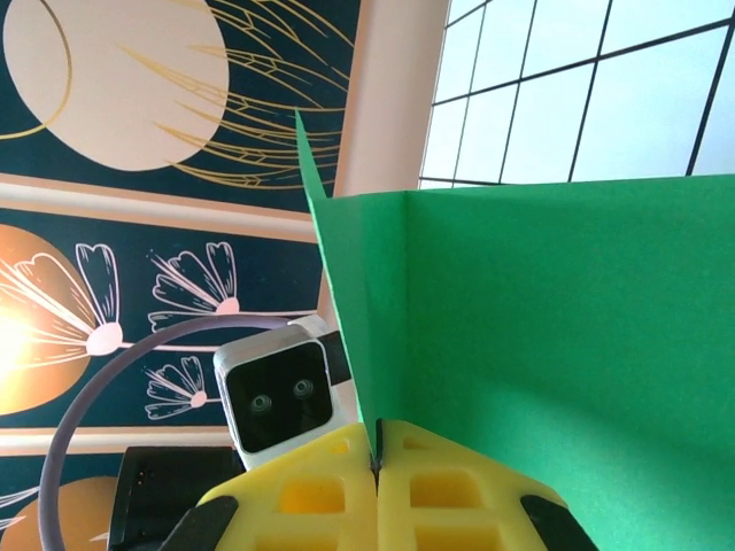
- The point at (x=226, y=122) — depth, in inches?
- 23.9 in from the camera.
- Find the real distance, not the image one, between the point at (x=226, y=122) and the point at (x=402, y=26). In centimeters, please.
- ~27.9 cm
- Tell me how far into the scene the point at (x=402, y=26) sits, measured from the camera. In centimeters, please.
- Around 63.2 cm.
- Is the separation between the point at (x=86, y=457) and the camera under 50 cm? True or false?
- false
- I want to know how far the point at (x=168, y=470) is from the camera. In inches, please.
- Close to 9.5 in.
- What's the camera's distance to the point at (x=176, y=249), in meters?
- Depth: 0.628 m.
